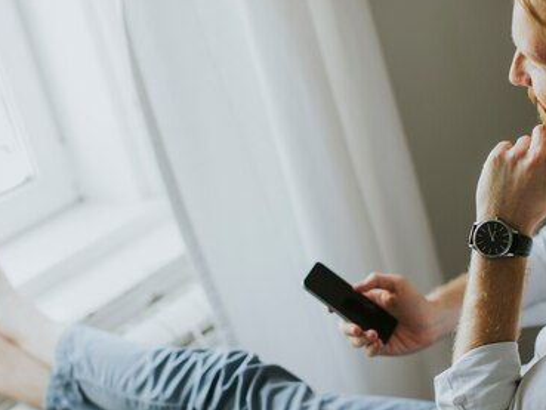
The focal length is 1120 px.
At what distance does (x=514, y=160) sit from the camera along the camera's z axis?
1.18m

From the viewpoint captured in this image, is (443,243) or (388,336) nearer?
(388,336)

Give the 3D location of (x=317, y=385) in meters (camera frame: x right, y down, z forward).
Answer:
(0.07, 0.30, 1.83)

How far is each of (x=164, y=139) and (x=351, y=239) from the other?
34 cm

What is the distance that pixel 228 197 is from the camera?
172 centimetres

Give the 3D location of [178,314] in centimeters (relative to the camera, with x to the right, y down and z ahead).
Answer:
(-16, 18, 188)

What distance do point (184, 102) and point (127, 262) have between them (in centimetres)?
47

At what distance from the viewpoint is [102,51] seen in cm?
205

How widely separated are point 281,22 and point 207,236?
339mm

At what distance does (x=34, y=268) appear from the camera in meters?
2.01

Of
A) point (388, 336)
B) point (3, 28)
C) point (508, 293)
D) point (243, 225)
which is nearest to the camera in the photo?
point (508, 293)

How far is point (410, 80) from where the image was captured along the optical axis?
1992 mm

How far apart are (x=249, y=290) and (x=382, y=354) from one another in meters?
0.34

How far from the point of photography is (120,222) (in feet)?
6.91

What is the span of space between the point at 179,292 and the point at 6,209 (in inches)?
15.1

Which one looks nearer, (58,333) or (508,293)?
(508,293)

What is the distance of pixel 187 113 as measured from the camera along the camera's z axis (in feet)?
5.48

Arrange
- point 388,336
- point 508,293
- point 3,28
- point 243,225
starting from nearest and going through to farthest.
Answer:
1. point 508,293
2. point 388,336
3. point 243,225
4. point 3,28

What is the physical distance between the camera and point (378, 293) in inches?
58.3

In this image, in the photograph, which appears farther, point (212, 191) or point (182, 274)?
point (182, 274)

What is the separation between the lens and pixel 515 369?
3.68 feet

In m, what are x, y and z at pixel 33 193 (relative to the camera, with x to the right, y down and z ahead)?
(-0.45, -0.02, 2.14)

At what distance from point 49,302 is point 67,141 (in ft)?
1.15
